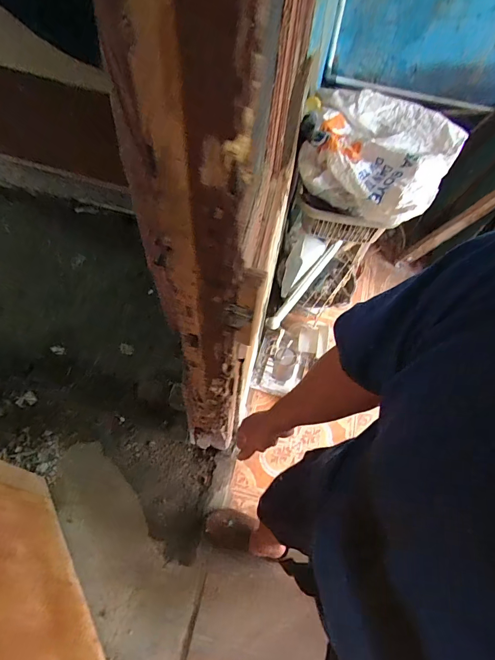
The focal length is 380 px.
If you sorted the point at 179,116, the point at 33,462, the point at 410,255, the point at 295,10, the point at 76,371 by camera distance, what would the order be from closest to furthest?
the point at 179,116, the point at 295,10, the point at 33,462, the point at 76,371, the point at 410,255

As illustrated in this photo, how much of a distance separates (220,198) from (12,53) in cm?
162.4

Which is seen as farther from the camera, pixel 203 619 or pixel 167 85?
pixel 203 619

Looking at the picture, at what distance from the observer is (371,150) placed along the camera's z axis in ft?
3.938

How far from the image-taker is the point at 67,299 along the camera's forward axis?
5.012ft

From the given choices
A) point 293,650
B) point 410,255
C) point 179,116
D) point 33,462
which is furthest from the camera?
point 410,255

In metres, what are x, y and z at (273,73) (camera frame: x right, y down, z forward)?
(0.050, -0.489, 0.731)

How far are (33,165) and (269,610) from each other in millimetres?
2117

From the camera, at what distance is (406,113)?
1.247m

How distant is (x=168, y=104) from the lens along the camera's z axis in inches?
11.72

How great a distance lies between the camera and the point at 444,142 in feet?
3.939

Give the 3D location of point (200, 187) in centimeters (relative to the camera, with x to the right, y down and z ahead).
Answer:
(-4.4, -13.2, 35.4)

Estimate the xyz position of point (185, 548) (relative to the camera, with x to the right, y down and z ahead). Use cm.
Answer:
(-19.2, 68.2, 119.6)

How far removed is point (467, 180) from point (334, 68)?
0.753 metres

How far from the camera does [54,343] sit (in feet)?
4.905

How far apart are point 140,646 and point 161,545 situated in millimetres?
259

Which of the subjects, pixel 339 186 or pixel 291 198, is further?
pixel 291 198

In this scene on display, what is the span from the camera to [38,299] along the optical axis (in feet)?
4.858

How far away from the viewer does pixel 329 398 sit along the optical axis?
21.96 inches

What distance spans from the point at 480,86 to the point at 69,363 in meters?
2.004

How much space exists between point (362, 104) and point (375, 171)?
0.789ft

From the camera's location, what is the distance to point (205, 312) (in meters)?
0.542

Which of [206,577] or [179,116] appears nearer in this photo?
[179,116]
